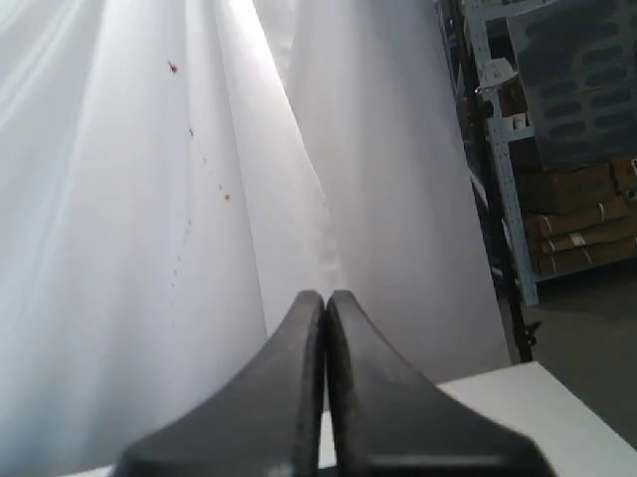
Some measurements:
(1) Tell me the distance between the camera and the white curtain seen at (150,199). Report lengths in mm. Digits only. Not visible? Then just say "unknown".
Solution: 818
(2) How far does point (538,188) lie from the point of view of this shot? Report lengths in mm. Digits only.
Solution: 2747
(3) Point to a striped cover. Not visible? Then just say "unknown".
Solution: unknown
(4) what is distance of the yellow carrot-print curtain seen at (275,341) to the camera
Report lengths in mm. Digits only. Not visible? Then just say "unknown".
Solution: unknown
(5) Is the separation between point (231,108) and the camera under 2000 millimetres? Yes or no?
Solution: yes
(6) At which pixel can you see the table, and how far away, in mm? Not visible? Then just say "unknown".
Solution: (519,397), 622 millimetres
